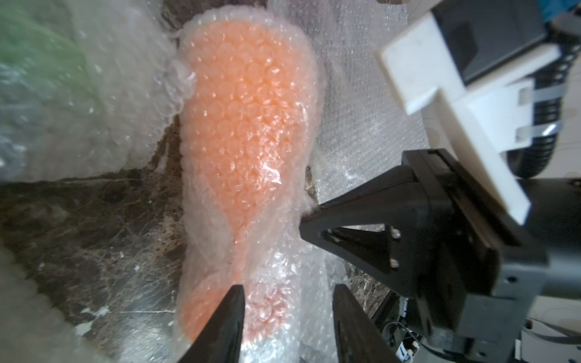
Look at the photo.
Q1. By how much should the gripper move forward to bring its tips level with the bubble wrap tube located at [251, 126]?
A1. 4.7 cm

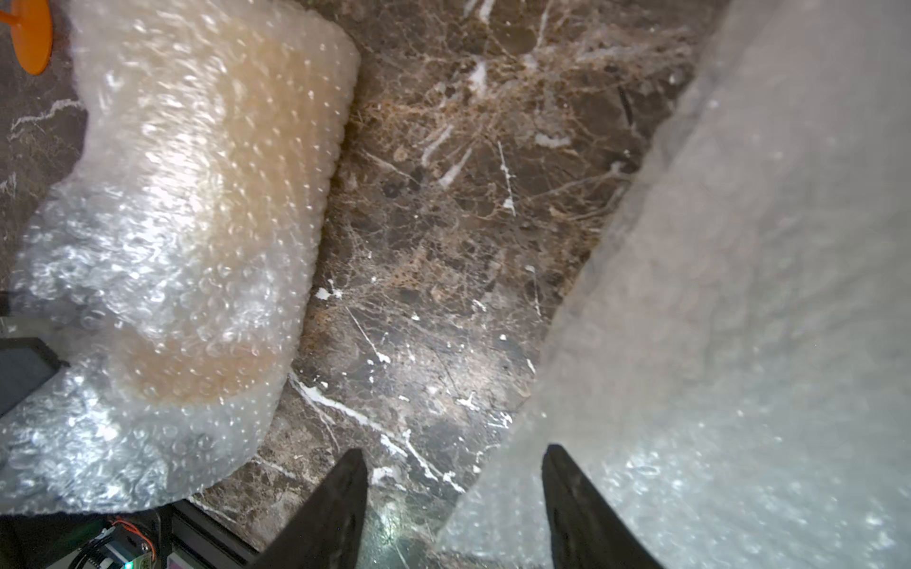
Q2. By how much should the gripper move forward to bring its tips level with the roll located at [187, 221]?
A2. 6.9 cm

